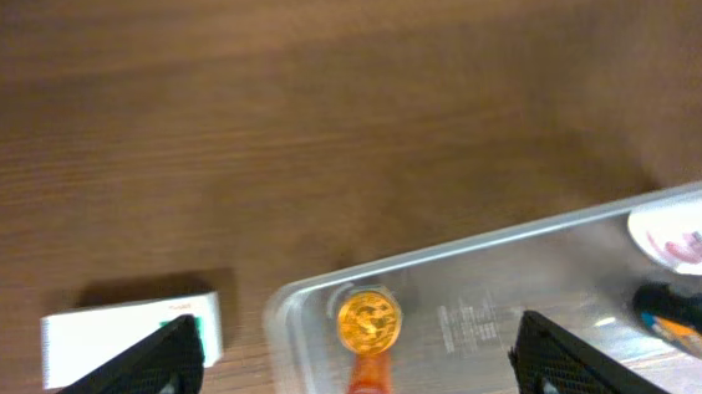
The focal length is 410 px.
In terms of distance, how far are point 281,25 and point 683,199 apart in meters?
0.322

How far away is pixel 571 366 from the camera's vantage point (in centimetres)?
7.0

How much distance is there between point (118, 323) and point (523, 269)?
0.309 metres

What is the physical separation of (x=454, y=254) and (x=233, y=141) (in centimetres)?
20.3

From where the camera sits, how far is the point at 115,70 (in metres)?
0.356

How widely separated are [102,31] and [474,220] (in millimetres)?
362

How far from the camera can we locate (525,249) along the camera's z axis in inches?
12.35

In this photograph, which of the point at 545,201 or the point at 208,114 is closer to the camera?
the point at 545,201

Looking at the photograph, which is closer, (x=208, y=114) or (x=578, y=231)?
(x=578, y=231)

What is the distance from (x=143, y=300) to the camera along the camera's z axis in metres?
0.332

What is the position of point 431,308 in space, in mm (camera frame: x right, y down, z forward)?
(63, 87, 315)

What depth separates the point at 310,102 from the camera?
33.9cm

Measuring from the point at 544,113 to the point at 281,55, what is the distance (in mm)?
224

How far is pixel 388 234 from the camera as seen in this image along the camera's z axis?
1.060ft

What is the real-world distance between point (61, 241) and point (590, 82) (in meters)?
0.459

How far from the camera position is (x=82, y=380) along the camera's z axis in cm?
6.6

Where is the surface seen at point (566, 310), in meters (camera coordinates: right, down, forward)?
(0.167, 0.088, 0.307)

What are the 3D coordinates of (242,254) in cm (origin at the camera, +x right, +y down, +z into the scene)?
(-8.8, 4.6, 33.0)

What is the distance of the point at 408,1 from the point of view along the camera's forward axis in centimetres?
34.2

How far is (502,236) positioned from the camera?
0.310 meters

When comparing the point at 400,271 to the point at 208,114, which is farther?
the point at 208,114
